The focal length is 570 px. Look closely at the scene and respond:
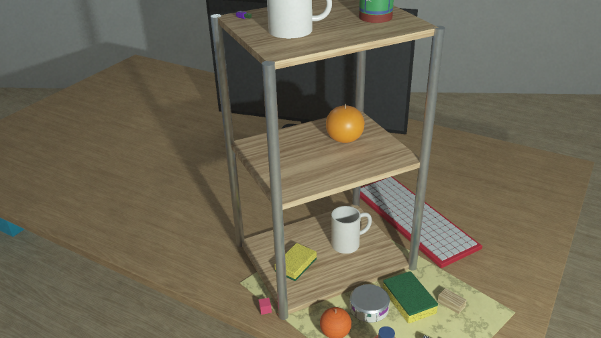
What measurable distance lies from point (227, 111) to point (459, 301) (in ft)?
2.100

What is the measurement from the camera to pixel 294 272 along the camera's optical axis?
50.57 inches

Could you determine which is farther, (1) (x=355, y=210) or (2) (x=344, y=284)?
(1) (x=355, y=210)

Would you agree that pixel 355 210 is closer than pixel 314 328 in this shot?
No

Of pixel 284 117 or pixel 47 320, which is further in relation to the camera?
pixel 47 320

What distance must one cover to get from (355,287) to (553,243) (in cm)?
52.1

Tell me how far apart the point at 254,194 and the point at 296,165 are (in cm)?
45.5

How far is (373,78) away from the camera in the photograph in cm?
165.6

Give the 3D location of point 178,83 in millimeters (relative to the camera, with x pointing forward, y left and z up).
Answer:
(2242, 479, 337)

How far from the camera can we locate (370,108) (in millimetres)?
1710

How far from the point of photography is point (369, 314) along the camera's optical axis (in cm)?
118.8

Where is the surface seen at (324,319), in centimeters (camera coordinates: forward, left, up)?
(115.2, -4.8, -30.5)

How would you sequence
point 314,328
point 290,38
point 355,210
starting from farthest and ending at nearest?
point 355,210 → point 314,328 → point 290,38

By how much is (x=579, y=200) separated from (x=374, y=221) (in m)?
0.570

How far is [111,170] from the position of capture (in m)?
1.733

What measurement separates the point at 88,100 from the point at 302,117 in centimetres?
87.5

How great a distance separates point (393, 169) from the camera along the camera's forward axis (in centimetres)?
115.6

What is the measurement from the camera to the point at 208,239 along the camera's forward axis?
1452 mm

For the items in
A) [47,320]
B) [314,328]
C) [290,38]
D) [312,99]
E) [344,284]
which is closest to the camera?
[290,38]

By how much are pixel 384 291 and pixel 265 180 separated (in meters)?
0.362

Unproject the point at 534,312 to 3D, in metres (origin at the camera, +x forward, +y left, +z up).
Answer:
(1.223, -0.502, -0.308)

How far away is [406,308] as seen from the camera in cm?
119.7

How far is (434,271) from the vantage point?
52.38 inches
